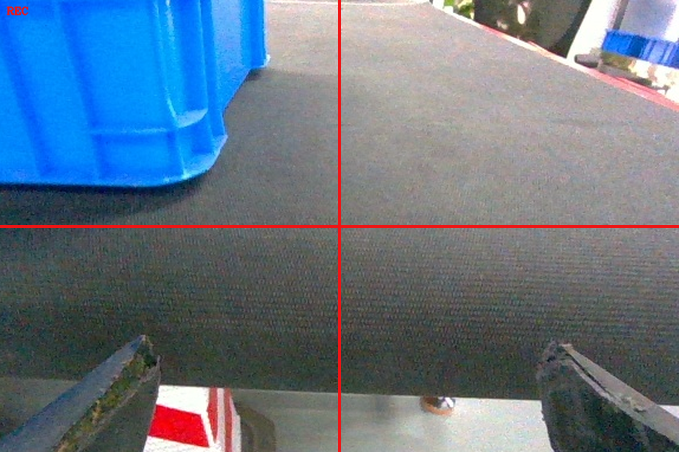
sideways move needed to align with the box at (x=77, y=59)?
left by 103 mm
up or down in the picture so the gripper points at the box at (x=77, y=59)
up
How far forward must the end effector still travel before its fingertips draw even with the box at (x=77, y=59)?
121 mm
